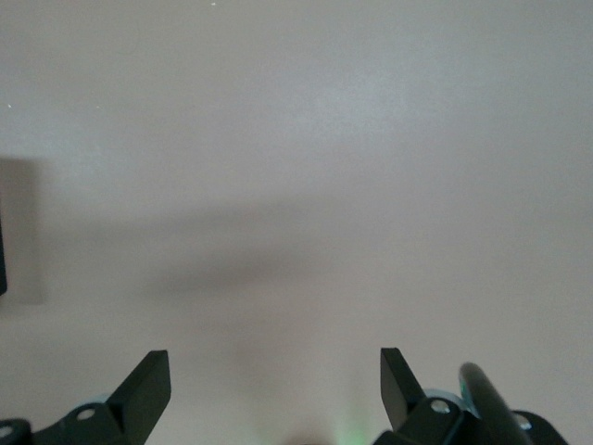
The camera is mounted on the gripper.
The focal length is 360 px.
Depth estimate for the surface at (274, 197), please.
23.0 inches.
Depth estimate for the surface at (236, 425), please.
26.5 inches.
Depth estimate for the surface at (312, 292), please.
24.3 inches.
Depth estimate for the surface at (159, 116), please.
22.2 inches.
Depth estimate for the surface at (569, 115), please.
21.6 inches.
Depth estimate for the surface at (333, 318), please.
24.6 inches.
